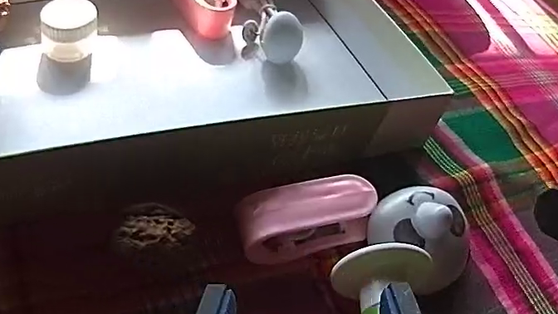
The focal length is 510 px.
Q: The open grey box located at (139, 177) doesn't move, so does the pink clip have to travel farther from the camera or closer to the camera to get to it?
A: closer
Q: From where the camera sits, is the pink clip farther or closer than the pink case located at (305, 214)?
A: farther
Q: The pink case located at (305, 214) is the target. Which way does the pink clip have to move in the image to reach it, right or left?
A: right
Q: Is a finger opening of 5.3 centimetres too small for the pink case located at (305, 214)?
A: no
Q: To reach the pink clip, does the white jar need to go left or right, judging by the image?
A: right
Q: For the open grey box located at (139, 177) to end up at the pink case located at (305, 214), does it shift right or left?
A: right
Q: Which way in the image, up or down, should the robot move the pink case located at (305, 214) to put it at the pink clip?
A: up
Q: If the robot picked up the open grey box located at (139, 177) and carried it over to the pink clip, would it move up or down in the image?
A: up
